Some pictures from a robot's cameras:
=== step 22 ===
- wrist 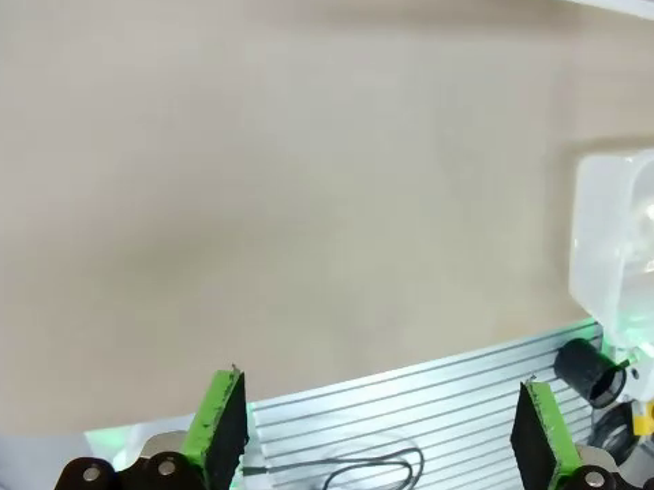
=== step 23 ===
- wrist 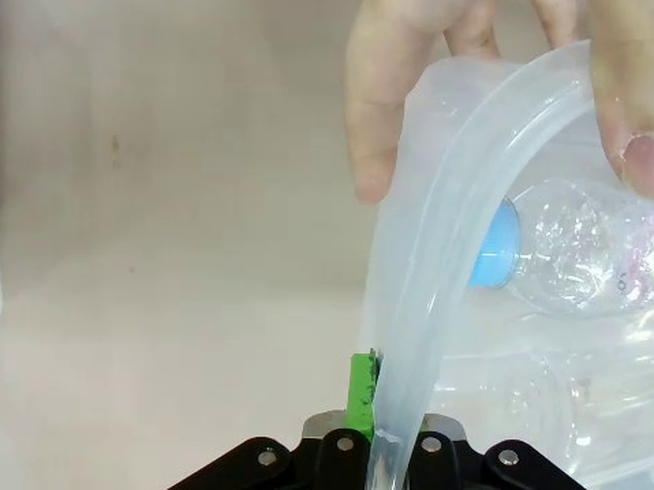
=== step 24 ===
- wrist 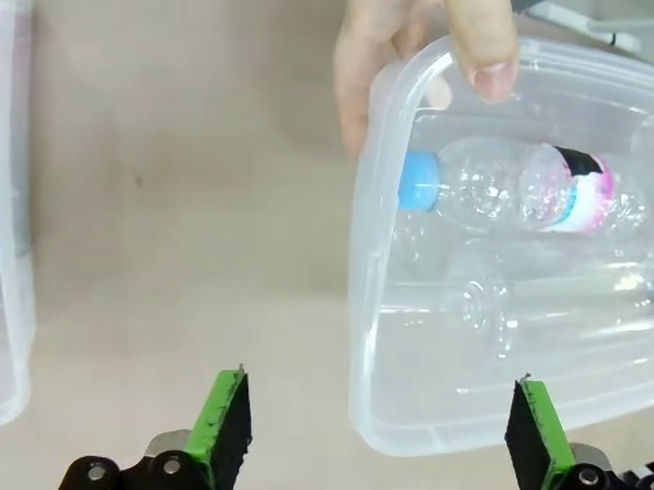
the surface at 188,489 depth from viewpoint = 8.8 cm
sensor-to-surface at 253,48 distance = 35.3 cm
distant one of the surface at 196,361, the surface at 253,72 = the surface at 196,361
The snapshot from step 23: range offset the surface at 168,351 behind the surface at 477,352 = 14.5 cm
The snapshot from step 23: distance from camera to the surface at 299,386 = 40.6 cm
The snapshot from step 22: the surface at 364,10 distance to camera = 39.4 cm
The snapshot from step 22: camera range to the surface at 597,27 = 43.8 cm
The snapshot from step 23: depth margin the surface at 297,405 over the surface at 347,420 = 29.5 cm
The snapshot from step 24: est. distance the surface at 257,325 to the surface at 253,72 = 21.1 cm
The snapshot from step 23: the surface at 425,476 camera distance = 9.6 cm
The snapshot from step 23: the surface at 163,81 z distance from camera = 28.7 cm
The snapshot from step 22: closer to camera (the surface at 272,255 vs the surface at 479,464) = the surface at 272,255
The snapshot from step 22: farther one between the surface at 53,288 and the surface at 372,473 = the surface at 372,473
